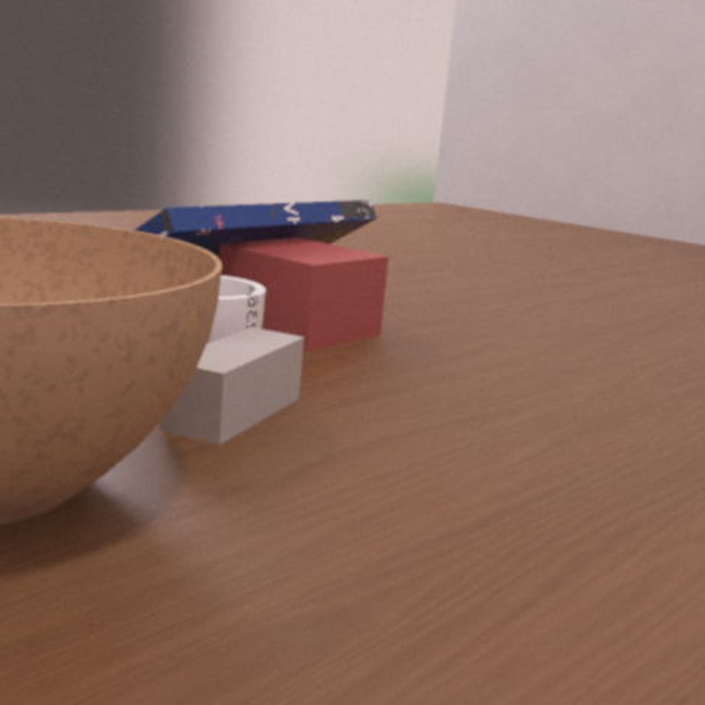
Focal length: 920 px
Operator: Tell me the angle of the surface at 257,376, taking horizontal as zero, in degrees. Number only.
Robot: 90
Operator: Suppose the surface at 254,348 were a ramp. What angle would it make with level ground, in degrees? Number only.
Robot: 1
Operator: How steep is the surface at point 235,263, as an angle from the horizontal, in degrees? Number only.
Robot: 90
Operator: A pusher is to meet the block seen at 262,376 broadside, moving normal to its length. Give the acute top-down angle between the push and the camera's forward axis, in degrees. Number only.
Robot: 68
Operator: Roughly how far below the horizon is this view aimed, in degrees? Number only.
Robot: 15
